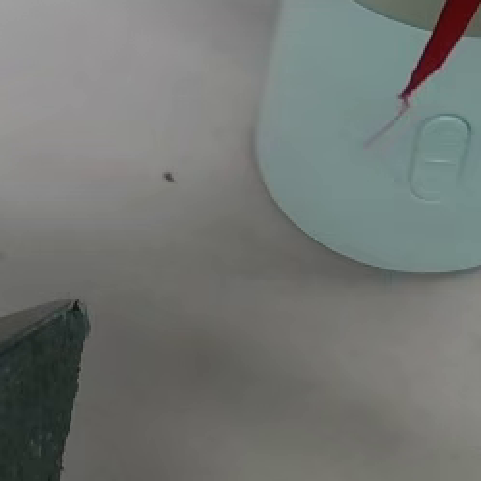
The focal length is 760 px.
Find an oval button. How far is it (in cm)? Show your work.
Pixel: (441, 149)
Opposite edges: (415, 153), (462, 162)
Apparent size = sqrt((462 - 415)^2 + (162 - 153)^2) = 48 px
Physical size: about 1.0 cm
Depth = focal length * physical size / apparent size = 760 * 1.0 / 48 = 15.8 cm
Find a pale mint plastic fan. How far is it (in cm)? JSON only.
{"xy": [449, 192], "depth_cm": 16.4}
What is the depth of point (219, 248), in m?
0.18
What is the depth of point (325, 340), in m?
0.17
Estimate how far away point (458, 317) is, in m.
0.17
